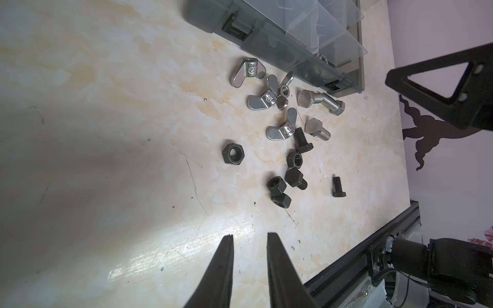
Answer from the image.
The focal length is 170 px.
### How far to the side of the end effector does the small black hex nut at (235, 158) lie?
0.5 in left

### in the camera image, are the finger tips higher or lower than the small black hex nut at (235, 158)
lower

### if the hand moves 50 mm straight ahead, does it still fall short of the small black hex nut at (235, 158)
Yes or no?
yes

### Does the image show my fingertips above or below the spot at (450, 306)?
above

